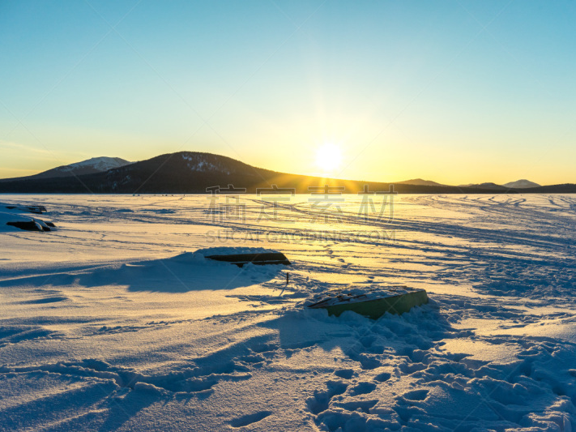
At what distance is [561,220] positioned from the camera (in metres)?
22.8

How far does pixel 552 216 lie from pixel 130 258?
30253mm

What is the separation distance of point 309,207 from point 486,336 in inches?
1230

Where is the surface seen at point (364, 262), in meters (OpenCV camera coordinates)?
(2.59, 1.57, 10.85)

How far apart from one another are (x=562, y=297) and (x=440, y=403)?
20.3ft

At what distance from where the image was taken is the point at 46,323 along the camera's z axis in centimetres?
466

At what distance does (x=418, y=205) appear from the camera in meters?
39.0

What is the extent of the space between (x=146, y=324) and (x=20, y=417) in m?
2.12

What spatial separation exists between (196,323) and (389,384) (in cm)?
289

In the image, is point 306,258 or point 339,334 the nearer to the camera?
point 339,334

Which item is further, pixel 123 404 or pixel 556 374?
pixel 556 374

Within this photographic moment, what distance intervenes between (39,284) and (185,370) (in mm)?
4720

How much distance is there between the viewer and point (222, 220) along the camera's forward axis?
78.1 ft

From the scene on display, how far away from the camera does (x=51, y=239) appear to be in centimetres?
1239

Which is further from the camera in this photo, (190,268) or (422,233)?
(422,233)

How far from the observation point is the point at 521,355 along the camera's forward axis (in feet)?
13.6

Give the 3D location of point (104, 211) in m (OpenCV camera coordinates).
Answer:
(-16.26, -0.34, 29.33)

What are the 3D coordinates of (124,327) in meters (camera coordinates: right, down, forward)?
(-2.34, 1.61, 4.73)

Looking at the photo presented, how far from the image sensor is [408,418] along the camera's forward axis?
3045 mm

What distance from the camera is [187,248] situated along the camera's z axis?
12.4 meters

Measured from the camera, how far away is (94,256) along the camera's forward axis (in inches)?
379

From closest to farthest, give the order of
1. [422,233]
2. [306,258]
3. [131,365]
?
[131,365]
[306,258]
[422,233]

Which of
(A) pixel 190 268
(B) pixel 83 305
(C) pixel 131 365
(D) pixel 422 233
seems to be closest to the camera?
(C) pixel 131 365
